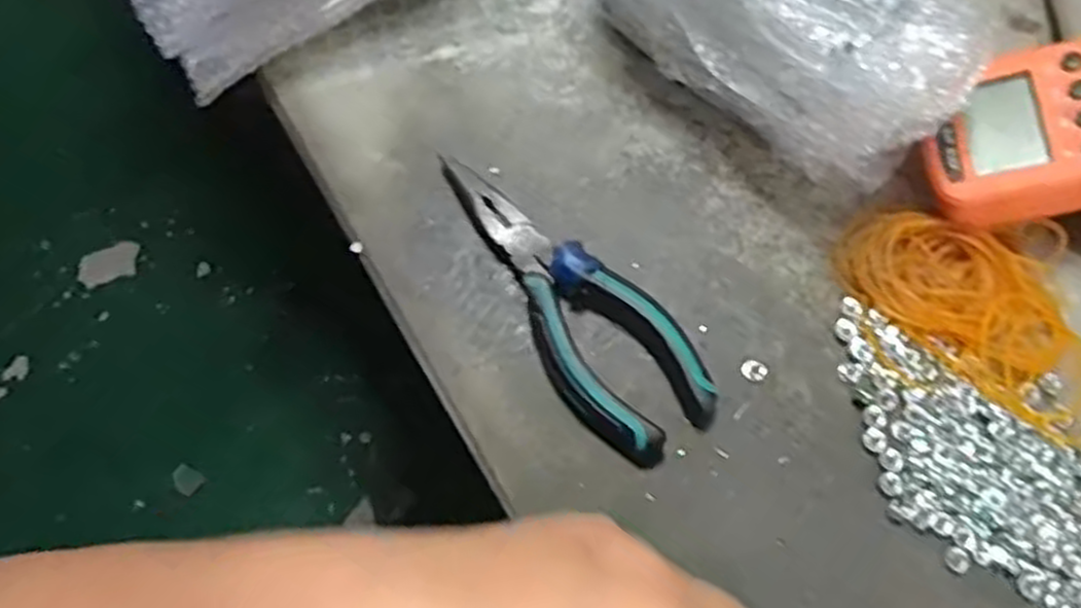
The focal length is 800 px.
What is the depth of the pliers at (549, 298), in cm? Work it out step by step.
Opposite edges: (440, 158), (664, 454)
True size across the line of sight ≈ 15.9 cm
Size in the image = √((664 − 440)² + (454 − 158)²) = 371 px
Depth = focal length × true size / size in the image = 800 × 15.9 / 371 = 34.3 cm
